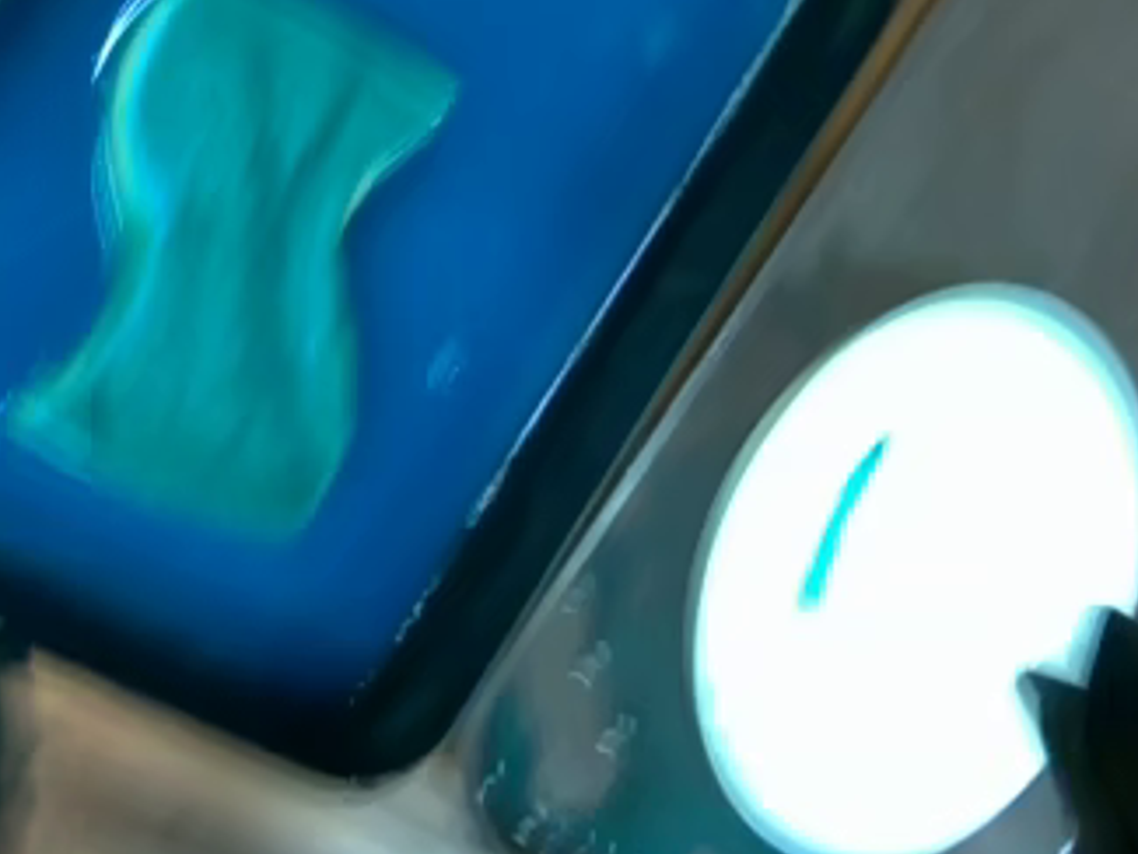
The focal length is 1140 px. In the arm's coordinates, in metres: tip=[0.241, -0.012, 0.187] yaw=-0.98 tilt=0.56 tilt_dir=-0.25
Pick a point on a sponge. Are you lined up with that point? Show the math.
Sponge: pixel (225, 232)
Spot straight below the gripper: (205, 343)
Gap right in the image ≈ 0.005 m
Gap up in the image ≈ 0.025 m
Image right, in the arm's axes = (cos(yaw), sin(yaw)) = (cos(-0.98), sin(-0.98)) = (0.557, -0.830)
Image up, in the arm's axes = (-sin(yaw), cos(yaw)) = (0.830, 0.557)
Move = gap right · image right + gap up · image up = 0.005 · (0.557, -0.830) + 0.025 · (0.830, 0.557) = (0.024, 0.010) m
Goal = tip + move = (0.241, -0.012) + (0.024, 0.010) = (0.265, -0.002) m
Length of the move = √(0.024² + 0.010²) = 0.026 m
Lined up (within 0.02 m)? 0.026 ≥ 0.02, so no
